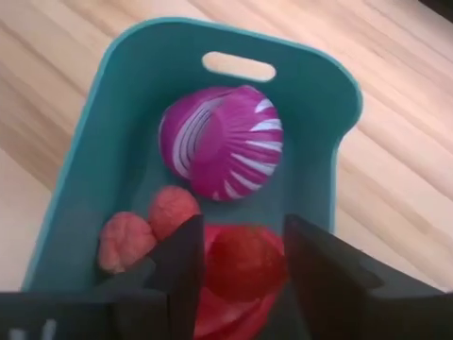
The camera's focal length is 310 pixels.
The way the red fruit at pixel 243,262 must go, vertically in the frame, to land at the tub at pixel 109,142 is up.
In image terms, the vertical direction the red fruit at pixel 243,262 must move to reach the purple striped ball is up.
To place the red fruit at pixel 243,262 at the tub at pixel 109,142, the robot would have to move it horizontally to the left in the image.
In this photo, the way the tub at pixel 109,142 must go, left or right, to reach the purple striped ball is right.
